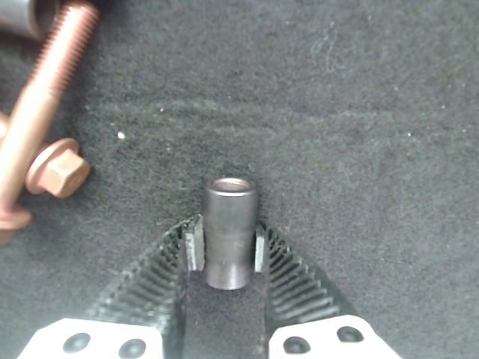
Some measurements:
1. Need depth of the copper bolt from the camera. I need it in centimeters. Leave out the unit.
9.5
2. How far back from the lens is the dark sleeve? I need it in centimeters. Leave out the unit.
10.3
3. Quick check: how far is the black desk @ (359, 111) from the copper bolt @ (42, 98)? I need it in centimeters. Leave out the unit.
9.3
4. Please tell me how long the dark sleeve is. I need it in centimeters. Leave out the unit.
3.8
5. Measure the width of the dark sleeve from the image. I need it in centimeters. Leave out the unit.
1.6
